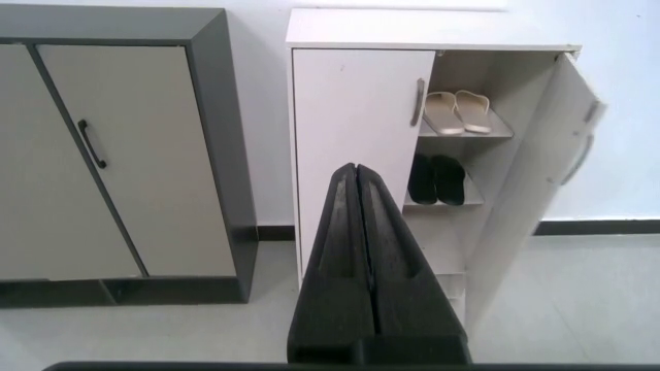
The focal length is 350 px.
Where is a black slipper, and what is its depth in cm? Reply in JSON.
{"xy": [450, 171], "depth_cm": 90.1}
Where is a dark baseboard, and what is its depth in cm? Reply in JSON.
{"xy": [571, 227], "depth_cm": 122.8}
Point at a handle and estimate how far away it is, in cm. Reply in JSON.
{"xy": [101, 164], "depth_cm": 67.7}
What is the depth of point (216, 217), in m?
0.776
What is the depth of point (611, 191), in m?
1.158
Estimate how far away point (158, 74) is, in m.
0.572
